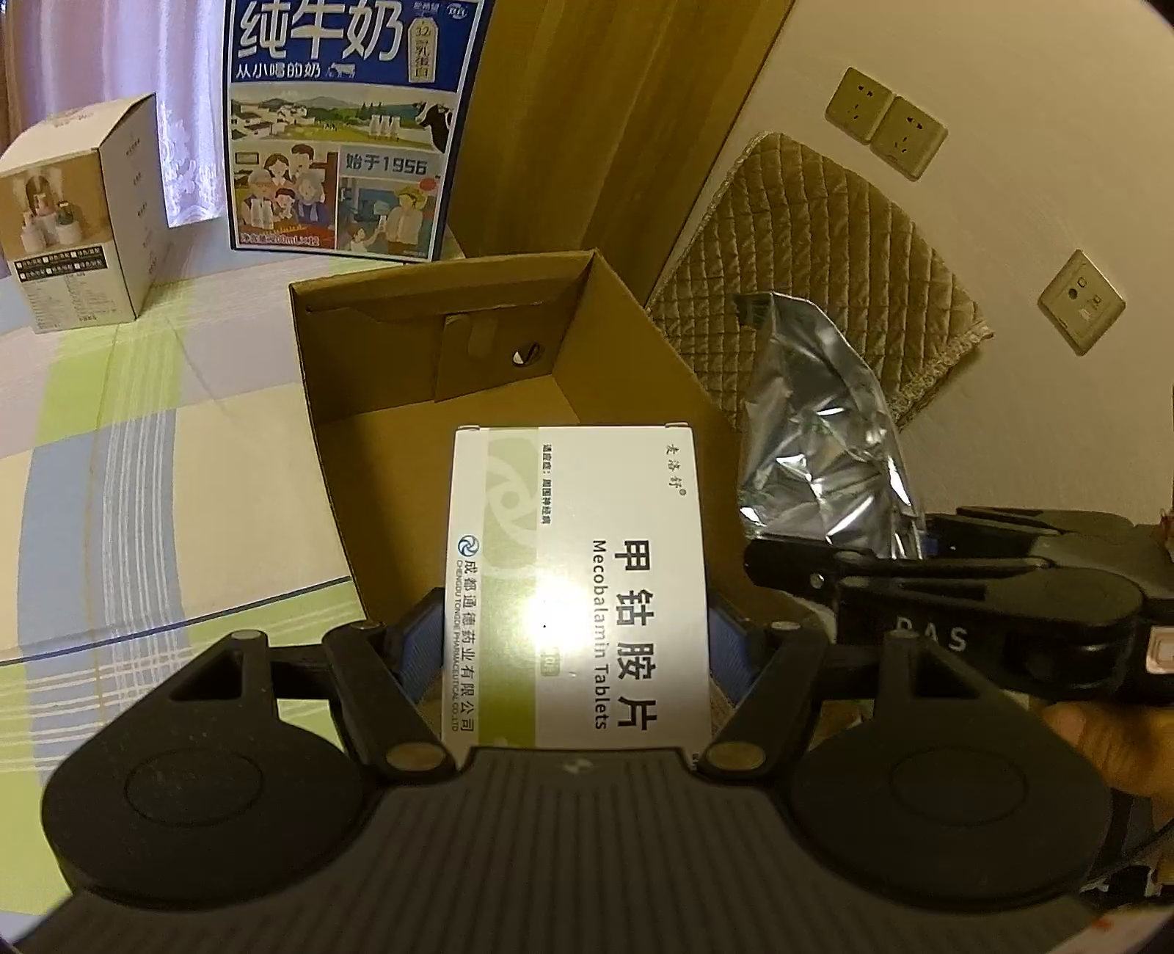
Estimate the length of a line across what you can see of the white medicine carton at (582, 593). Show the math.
Real size: about 6.3 cm
Edge pixels: (446, 596), (705, 592)
Apparent size = sqrt((705 - 446)^2 + (596 - 592)^2) = 259 px
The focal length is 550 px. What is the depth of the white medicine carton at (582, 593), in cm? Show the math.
Depth = focal length * real size / apparent size = 550 * 6.3 / 259 = 13.4 cm
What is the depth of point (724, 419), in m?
0.300
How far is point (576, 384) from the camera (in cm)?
43.2
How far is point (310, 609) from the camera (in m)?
0.301
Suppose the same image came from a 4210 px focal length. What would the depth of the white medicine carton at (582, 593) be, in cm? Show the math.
Depth = focal length * real size / apparent size = 4210 * 6.3 / 259 = 102.4 cm
